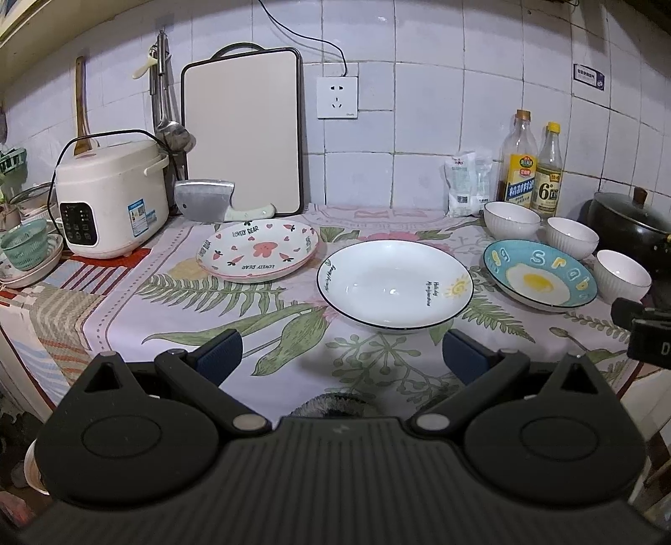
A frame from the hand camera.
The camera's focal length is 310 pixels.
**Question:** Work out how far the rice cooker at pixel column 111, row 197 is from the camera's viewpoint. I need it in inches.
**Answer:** 17.9

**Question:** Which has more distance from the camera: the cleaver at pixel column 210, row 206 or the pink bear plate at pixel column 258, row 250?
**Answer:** cleaver

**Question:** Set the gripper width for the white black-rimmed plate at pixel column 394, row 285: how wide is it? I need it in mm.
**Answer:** 201

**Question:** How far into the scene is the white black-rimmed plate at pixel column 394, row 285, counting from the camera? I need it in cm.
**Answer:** 42.3

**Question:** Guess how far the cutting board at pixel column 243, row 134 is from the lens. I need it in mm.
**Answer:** 607

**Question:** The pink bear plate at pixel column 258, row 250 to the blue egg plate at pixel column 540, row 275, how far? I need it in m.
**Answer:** 0.477

